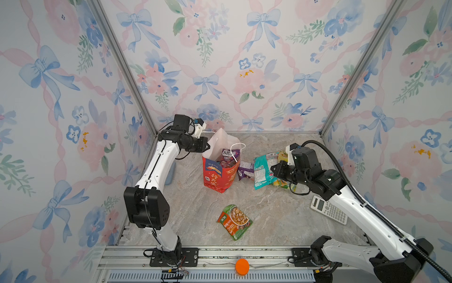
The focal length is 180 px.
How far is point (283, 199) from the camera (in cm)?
92.6
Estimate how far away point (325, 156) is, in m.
1.105
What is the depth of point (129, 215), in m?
0.474
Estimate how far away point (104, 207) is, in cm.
77.0
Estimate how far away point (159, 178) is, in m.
0.486
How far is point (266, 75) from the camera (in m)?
0.957
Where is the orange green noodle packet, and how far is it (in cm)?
(236, 223), 83.9 cm
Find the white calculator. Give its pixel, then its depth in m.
(314, 204), 0.892 m
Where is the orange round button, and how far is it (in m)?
(242, 265), 0.659 m
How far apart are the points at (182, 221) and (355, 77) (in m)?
1.150
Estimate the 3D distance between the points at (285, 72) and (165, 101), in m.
0.716
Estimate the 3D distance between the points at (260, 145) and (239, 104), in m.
0.300
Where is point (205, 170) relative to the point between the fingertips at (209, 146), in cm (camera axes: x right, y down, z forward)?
-1.8, 11.4, -0.7
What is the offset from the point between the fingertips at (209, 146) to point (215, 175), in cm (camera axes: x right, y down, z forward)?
3.2, 13.8, -0.4
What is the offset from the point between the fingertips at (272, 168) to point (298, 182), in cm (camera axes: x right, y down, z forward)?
5.3, 3.2, -15.3
